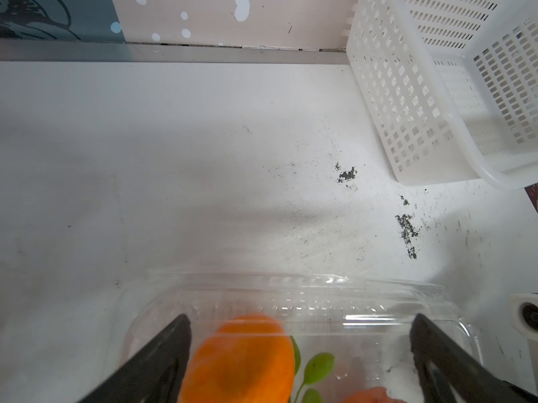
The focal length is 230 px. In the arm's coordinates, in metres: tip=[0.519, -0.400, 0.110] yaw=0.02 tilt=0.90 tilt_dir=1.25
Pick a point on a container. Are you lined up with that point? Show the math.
Container: at (344, 316)
Where the gripper would land if lowered vertically: (253, 308)
Error right in the image ≈ 0.082 m
Error up in the image ≈ -0.010 m
Image right, in the arm's axes = (cos(yaw), sin(yaw)) = (cos(0.02), sin(0.02)) = (1.000, 0.020)
Image up, in the arm's axes = (-sin(yaw), cos(yaw)) = (-0.020, 1.000)
Move = error right · image right + error up · image up = 0.082 · (1.000, 0.020) + (-0.010) · (-0.020, 1.000) = (0.082, -0.008) m
Goal = tip + move = (0.519, -0.400) + (0.082, -0.008) = (0.601, -0.408) m
Distance to move = √(0.082² + (-0.008)²) = 0.082 m
Lined up (within 0.02 m)? 0.082 ≥ 0.02, so no
